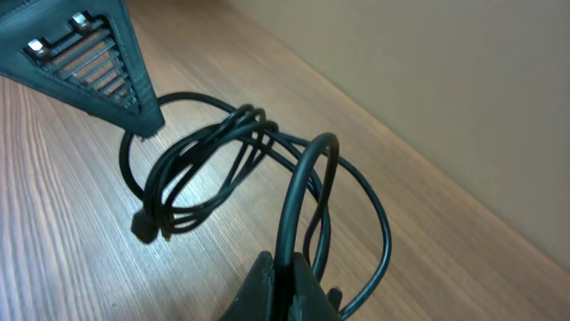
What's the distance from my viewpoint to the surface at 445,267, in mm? about 367 millimetres
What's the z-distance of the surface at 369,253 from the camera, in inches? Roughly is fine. about 14 inches
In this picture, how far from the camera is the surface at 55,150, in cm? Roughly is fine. about 37 centimetres
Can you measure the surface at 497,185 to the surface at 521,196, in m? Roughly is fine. about 0.03 metres
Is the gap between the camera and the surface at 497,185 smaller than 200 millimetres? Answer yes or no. no
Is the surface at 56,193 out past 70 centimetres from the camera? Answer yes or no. no
